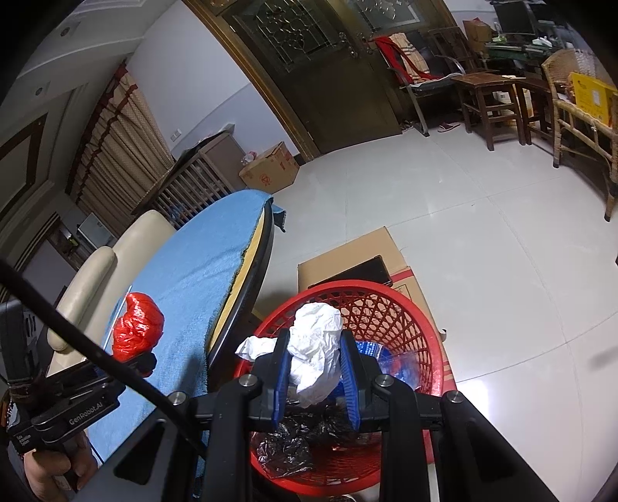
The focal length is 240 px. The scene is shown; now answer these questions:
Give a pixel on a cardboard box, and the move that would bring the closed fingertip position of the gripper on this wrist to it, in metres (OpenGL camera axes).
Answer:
(348, 255), offset (0.079, 0.072, -0.395)

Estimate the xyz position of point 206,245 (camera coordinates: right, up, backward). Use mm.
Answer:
(-249, 61, -520)

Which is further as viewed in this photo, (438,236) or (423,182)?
(423,182)

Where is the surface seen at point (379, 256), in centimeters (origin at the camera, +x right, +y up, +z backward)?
(13.9, 3.1, -47.4)

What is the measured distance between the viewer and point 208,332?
28.1 cm

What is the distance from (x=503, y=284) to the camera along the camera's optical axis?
2.185ft

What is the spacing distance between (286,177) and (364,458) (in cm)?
233.3

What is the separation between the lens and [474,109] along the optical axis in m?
1.044

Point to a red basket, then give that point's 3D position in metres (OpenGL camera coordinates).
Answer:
(397,319), at (0.099, -0.056, -0.260)

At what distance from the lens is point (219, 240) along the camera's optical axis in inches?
19.37

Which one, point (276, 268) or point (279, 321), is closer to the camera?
point (279, 321)

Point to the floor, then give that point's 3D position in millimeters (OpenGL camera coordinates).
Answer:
[483, 232], at (756, 173, -841)

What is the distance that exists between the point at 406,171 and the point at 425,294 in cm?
98.2

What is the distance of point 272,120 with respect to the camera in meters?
2.153

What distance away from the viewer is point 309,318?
0.122 metres

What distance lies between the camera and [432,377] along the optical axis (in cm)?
17.4

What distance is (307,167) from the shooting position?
2.388 meters

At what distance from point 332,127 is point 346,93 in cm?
43.2

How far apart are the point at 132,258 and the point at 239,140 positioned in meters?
2.050

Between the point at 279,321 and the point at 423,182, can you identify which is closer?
the point at 279,321
